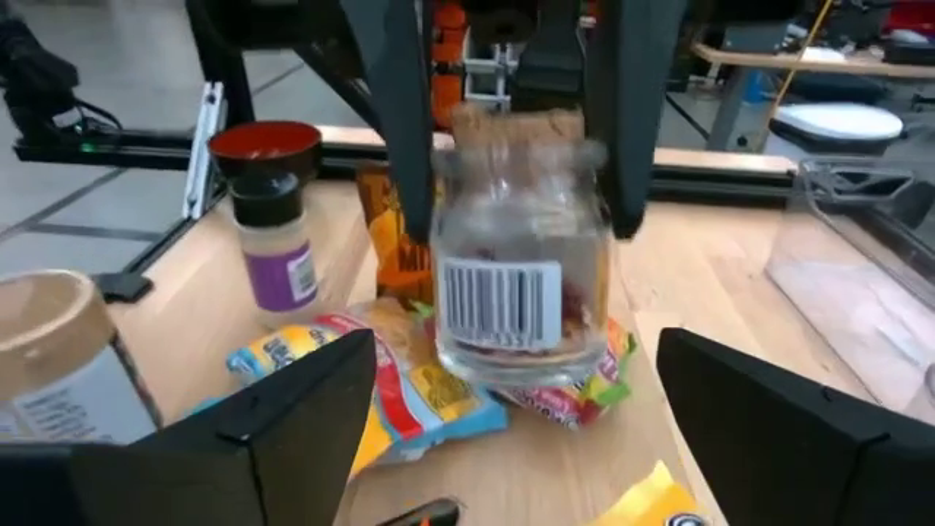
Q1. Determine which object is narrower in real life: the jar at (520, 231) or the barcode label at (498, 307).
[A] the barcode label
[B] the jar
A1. A

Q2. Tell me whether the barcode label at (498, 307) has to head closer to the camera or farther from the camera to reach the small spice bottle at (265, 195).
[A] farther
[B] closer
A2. A

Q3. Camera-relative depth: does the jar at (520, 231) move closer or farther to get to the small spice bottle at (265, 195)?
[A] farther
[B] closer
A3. A

